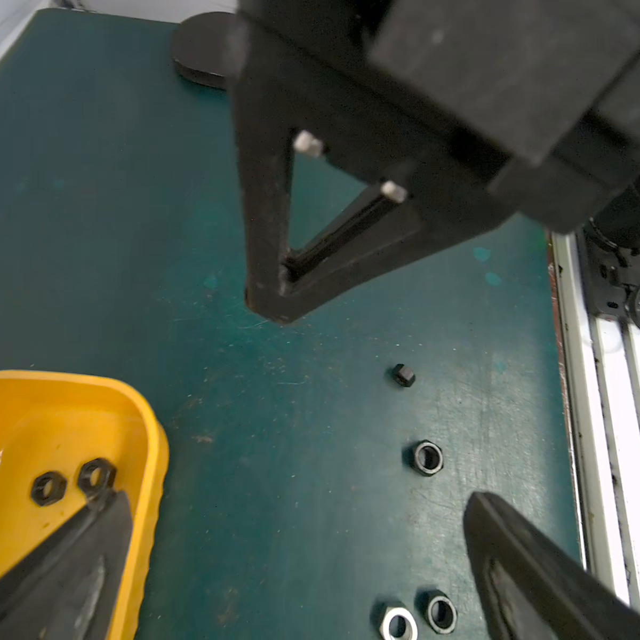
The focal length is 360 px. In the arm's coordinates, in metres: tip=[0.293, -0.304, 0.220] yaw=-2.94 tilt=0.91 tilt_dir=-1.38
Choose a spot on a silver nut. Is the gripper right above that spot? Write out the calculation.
Silver nut: at (397, 618)
Going straight down, the gripper lands at: (294, 498)
Error right in the picture: about 0.072 m
Error up in the picture: about -0.072 m
Picture right, in the arm's axes = (cos(yaw), sin(yaw)) = (cos(-2.94), sin(-2.94)) = (-0.980, -0.200)
Picture up, in the arm's axes = (-sin(yaw), cos(yaw)) = (0.200, -0.980)
Move = error right * picture right + error up * picture up = 0.072 * (-0.980, -0.200) + (-0.072) * (0.200, -0.980) = (-0.085, 0.056) m
Goal = tip + move = (0.293, -0.304) + (-0.085, 0.056) = (0.208, -0.248) m
Length of the move = sqrt((-0.085)^2 + 0.056^2) = 0.102 m
Lined up (within 0.02 m)? 0.102 >= 0.02, so no
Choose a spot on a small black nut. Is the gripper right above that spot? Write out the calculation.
Small black nut: at (404, 374)
Going straight down, the gripper lands at: (294, 498)
Error right in the picture: about 0.094 m
Error up in the picture: about 0.089 m
Picture right, in the arm's axes = (cos(yaw), sin(yaw)) = (cos(-2.94), sin(-2.94)) = (-0.980, -0.200)
Picture up, in the arm's axes = (-sin(yaw), cos(yaw)) = (0.200, -0.980)
Move = error right * picture right + error up * picture up = 0.094 * (-0.980, -0.200) + 0.089 * (0.200, -0.980) = (-0.074, -0.106) m
Goal = tip + move = (0.293, -0.304) + (-0.074, -0.106) = (0.219, -0.410) m
Length of the move = sqrt((-0.074)^2 + (-0.106)^2) = 0.129 m
Lined up (within 0.02 m)? 0.129 >= 0.02, so no
